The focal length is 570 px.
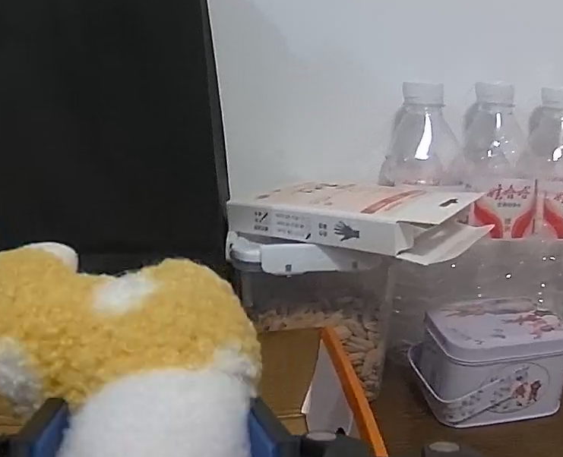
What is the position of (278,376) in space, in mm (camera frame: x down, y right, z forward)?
(98, 0, 371)

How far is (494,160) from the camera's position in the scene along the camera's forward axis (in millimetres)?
434

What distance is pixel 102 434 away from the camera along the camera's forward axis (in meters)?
0.110

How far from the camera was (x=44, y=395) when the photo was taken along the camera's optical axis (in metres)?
0.131

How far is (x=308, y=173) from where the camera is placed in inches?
18.23

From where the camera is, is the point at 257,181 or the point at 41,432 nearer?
the point at 41,432

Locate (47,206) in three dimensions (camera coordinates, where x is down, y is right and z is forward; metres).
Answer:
(-0.016, -0.152, 0.347)

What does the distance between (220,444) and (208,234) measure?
0.239 metres

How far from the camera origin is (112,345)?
5.24 inches

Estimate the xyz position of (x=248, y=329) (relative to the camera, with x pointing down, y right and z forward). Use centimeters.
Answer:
(2.8, -0.9, 15.4)

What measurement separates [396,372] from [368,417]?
18.5 centimetres

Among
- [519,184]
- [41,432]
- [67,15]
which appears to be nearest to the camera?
[41,432]

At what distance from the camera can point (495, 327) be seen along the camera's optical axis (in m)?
0.377

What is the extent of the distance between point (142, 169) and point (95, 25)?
96 millimetres

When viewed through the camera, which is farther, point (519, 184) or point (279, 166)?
point (279, 166)

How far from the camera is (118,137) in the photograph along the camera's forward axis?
0.335 metres

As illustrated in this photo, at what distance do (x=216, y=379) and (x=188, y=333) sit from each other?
0.60 inches

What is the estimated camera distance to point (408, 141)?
43.6 centimetres

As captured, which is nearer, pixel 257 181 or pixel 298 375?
pixel 298 375

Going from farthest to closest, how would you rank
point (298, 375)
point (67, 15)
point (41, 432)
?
1. point (298, 375)
2. point (67, 15)
3. point (41, 432)

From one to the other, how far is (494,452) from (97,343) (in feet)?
0.991

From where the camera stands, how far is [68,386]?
5.06 inches

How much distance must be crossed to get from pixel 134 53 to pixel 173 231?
11.3cm
